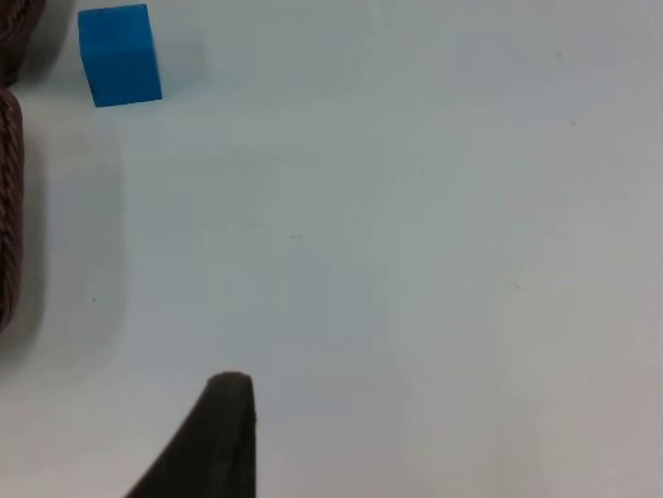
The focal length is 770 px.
how wide the blue cube is in meters? Tell me briefly. Maybe 0.048 metres.
Tell me how far into the scene the blue cube sits, measured from the camera. Report lengths in meters. Tell me briefly. 0.530 metres.
